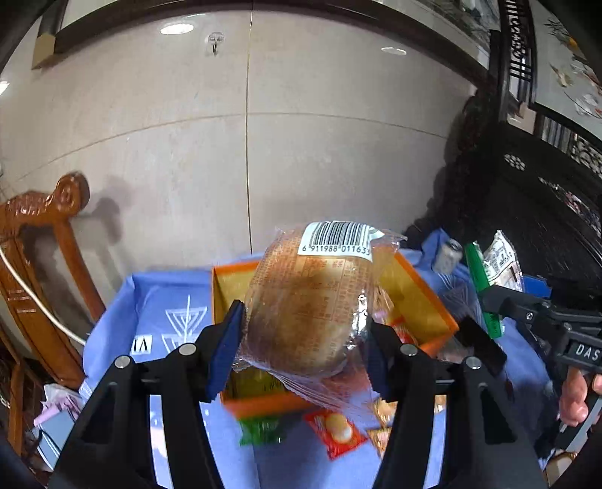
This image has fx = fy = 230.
The distance from the camera to pixel [190, 204] is 16.0 inches.
Measured point to point, the blue cloth located at [158, 301] and the pale tiled wall located at [301, 132] are 17.3 inches apart.
The scene depth at the blue cloth located at [158, 301] is 16.2 inches.
